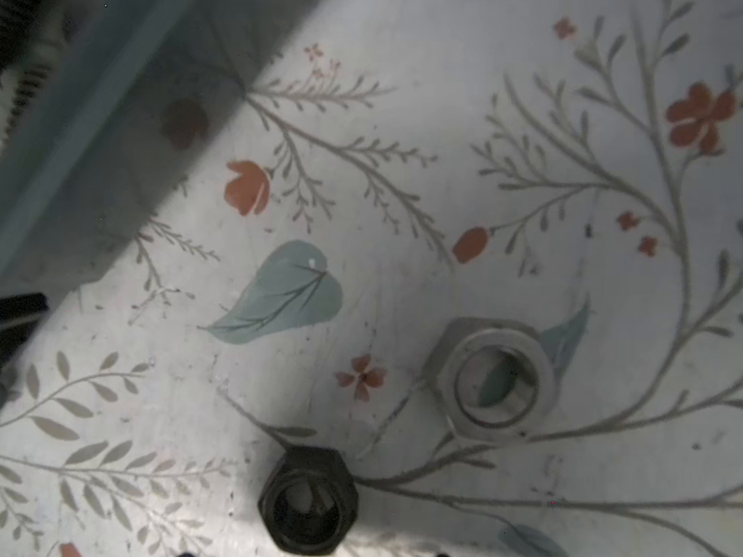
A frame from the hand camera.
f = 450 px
Query: If pixels are streamed from the bottom row upward, does the silver hex nut located at x=494, y=381 arrive before the black hex nut located at x=305, y=501?
Result: no
Query: Which way do you tap the silver hex nut located at x=494, y=381, right or left in this view, to close the gap between it and the black hex nut located at x=305, y=501?
Result: left
Query: From the camera's view, is it untrue that the silver hex nut located at x=494, y=381 is not to the right of the black hex nut located at x=305, y=501?
Result: yes
